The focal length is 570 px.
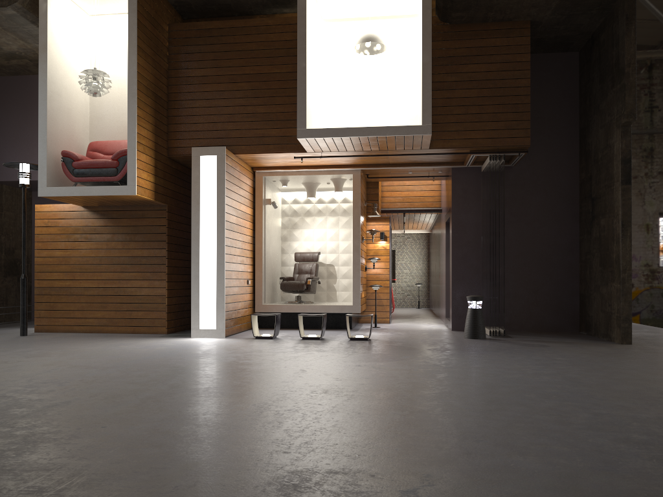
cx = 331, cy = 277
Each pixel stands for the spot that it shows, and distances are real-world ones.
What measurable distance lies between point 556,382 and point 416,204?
8.89m

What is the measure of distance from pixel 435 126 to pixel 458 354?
159 inches

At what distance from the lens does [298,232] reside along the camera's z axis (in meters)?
12.5

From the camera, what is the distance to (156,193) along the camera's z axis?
30.9 feet

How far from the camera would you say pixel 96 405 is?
4220mm

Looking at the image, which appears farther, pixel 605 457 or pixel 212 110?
pixel 212 110

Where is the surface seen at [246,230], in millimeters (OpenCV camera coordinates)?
(-1553, -860, 10459)

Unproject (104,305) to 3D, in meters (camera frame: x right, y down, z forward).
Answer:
(-3.95, 0.50, 9.99)

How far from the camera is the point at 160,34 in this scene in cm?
958

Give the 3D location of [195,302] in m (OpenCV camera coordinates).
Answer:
(-2.20, 0.41, 9.27)

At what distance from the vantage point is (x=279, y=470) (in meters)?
2.78

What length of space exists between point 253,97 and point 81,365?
5.47 meters

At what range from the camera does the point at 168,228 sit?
9.90 metres

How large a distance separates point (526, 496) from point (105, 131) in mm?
9636

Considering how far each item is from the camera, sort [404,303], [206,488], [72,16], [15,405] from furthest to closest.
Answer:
[404,303] > [72,16] > [15,405] > [206,488]

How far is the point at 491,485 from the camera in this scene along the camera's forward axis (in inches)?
101

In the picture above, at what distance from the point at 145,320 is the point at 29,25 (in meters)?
5.17

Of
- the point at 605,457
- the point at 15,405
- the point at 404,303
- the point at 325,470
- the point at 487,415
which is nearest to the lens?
the point at 325,470

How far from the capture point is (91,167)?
29.4ft

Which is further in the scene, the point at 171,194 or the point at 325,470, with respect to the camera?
the point at 171,194

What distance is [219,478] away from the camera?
2.66 m

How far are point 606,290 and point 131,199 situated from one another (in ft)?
25.1

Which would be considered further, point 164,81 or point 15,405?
point 164,81
